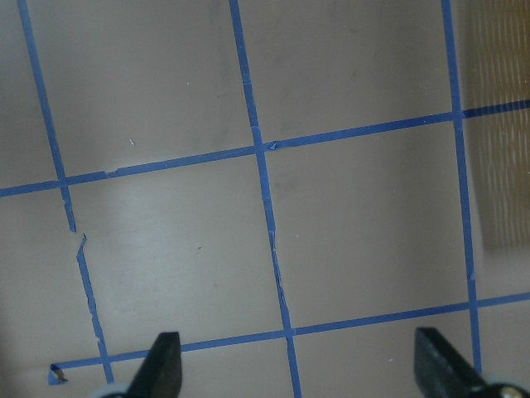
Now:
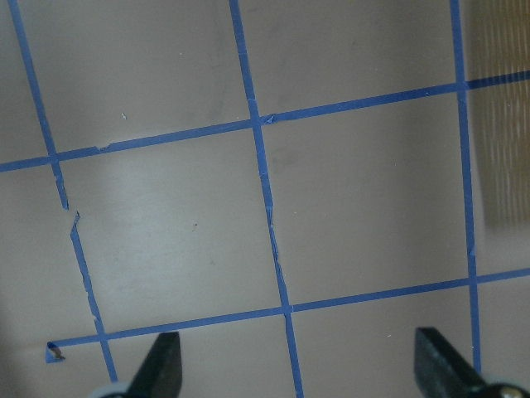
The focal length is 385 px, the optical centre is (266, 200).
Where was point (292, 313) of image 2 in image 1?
[294, 337]
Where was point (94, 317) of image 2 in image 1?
[98, 339]
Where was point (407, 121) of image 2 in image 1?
[405, 148]
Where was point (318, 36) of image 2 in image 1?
[319, 67]
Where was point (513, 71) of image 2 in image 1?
[507, 101]
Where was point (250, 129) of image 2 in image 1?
[253, 156]
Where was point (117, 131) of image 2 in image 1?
[125, 156]
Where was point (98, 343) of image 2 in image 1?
[100, 366]
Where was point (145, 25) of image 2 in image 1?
[154, 56]
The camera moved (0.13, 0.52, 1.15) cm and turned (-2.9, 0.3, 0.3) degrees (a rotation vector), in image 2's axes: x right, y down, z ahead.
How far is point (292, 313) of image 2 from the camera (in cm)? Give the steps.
In image 1: (294, 337)
Lens distortion: small
Corrected for the turn = (294, 337) rotated by (2.9, -0.3, -0.3) degrees = (292, 315)
Parallax in y = 315 - 313 = 2 px, too small to triangulate
Depth by eye ≈ 49.7 cm
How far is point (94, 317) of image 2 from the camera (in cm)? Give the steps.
In image 1: (98, 339)
Lens distortion: small
Corrected for the turn = (98, 339) rotated by (2.9, -0.3, -0.3) degrees = (99, 319)
Parallax in x = 99 - 94 = 5 px, too small to triangulate
Depth by eye ≈ 49.8 cm
